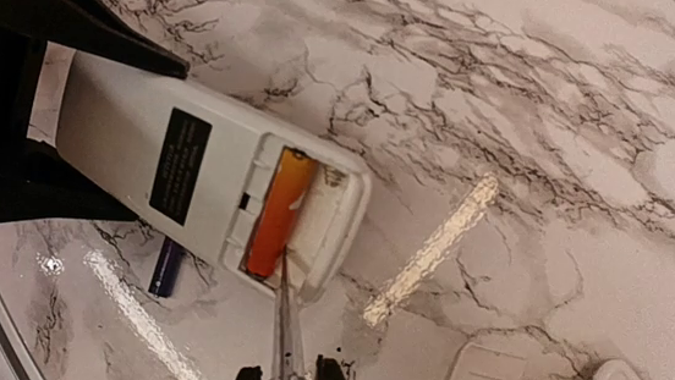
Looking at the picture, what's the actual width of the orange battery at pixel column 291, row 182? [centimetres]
About 1.0 centimetres.

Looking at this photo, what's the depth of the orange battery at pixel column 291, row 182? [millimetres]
About 123 millimetres.

